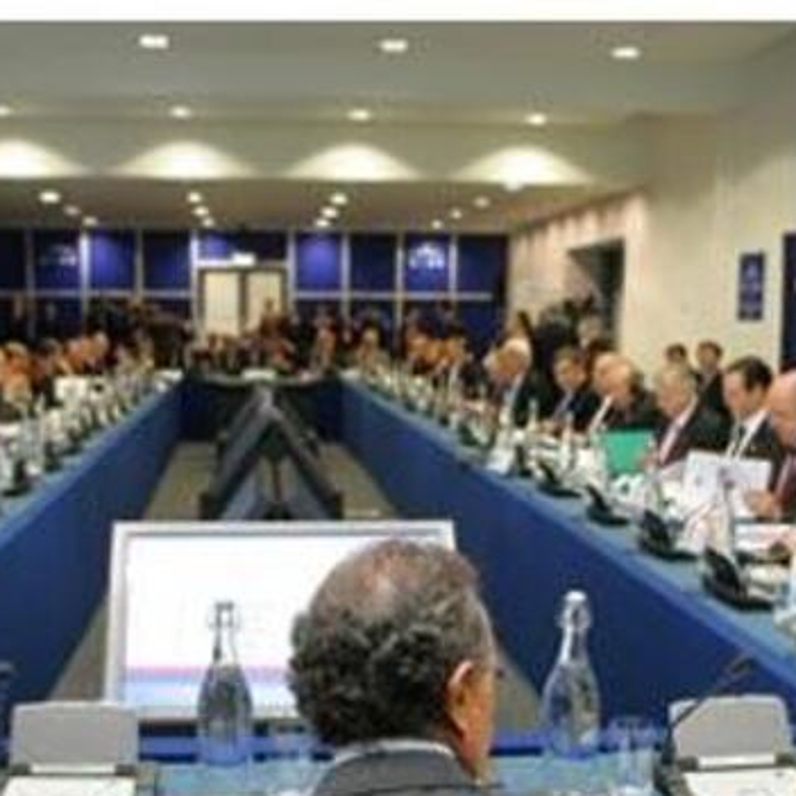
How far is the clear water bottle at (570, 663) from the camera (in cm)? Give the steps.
Edge pixels: (571, 588), (571, 758)
Actual size ~ 23.5 cm
Apparent size = 758 - 588 = 170 px
Focal length ~ 1490 px
Distance from the camera = focal length * actual size / apparent size = 1490 * 23.5 / 170 = 206.0 cm
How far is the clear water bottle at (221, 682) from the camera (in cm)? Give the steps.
Edge pixels: (224, 599), (224, 765)
Actual size ~ 22.4 cm
Apparent size = 765 - 599 = 166 px
Distance from the camera = focal length * actual size / apparent size = 1490 * 22.4 / 166 = 201.1 cm
